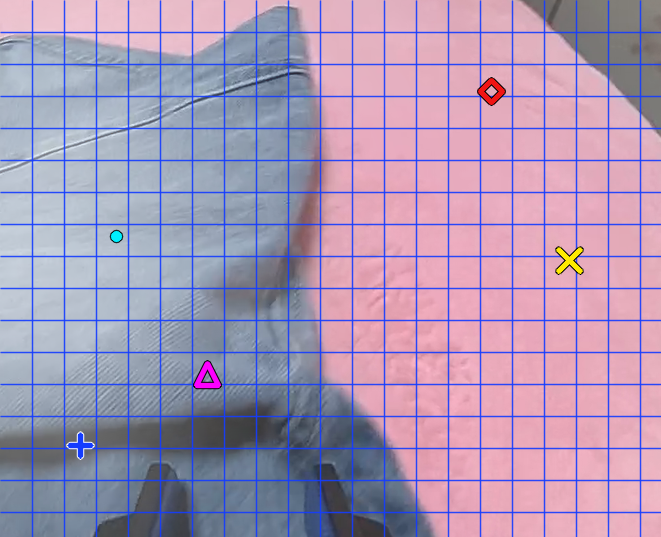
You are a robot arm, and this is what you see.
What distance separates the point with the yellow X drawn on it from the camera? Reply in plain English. About 21.4 centimetres from the camera.
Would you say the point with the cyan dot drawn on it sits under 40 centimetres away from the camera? Yep.
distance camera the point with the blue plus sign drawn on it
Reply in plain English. Roughly 11.4 centimetres.
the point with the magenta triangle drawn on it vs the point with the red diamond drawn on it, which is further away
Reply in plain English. Probably the point with the red diamond drawn on it.
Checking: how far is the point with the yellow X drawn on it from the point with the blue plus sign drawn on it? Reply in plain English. ~21.2 centimetres
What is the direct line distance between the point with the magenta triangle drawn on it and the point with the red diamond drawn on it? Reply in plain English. Best guess: 29.4 centimetres.
